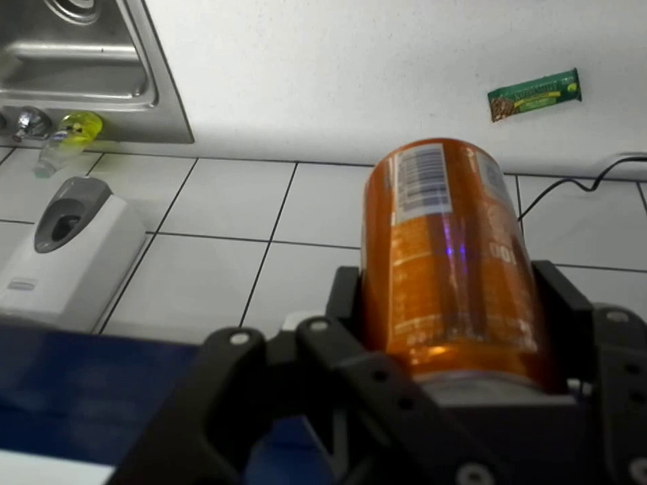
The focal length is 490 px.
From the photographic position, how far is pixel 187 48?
2.643 feet

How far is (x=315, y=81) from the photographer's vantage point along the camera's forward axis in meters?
0.803

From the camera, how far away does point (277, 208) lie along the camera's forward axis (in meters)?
0.873

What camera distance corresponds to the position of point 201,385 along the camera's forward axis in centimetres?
10.1

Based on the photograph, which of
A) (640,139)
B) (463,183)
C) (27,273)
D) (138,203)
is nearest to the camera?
(463,183)

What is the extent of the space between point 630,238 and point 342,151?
50.3 cm

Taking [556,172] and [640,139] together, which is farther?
[556,172]

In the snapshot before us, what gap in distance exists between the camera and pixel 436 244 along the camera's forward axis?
0.450ft

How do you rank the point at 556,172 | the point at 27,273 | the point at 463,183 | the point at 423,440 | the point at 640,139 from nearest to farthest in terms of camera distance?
the point at 423,440
the point at 463,183
the point at 27,273
the point at 640,139
the point at 556,172

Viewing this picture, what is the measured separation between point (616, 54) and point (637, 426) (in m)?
0.760

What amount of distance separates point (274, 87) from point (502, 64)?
36.5 centimetres

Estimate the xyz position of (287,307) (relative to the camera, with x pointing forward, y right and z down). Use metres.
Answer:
(0.733, -0.053, 0.096)

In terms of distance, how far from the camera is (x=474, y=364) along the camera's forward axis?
0.113 metres

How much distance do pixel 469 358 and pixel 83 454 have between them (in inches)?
9.22

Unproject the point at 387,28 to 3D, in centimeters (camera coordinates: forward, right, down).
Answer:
(71.2, 9.3, -31.3)

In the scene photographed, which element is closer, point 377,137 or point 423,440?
point 423,440

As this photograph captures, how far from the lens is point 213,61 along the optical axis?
81.5 cm

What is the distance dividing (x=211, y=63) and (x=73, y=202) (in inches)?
12.17

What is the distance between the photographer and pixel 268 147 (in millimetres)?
931

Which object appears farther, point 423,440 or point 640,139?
point 640,139

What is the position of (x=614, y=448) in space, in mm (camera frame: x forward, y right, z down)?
(71, 43, 31)

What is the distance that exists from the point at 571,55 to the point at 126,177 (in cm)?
79.7

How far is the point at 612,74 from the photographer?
0.694m
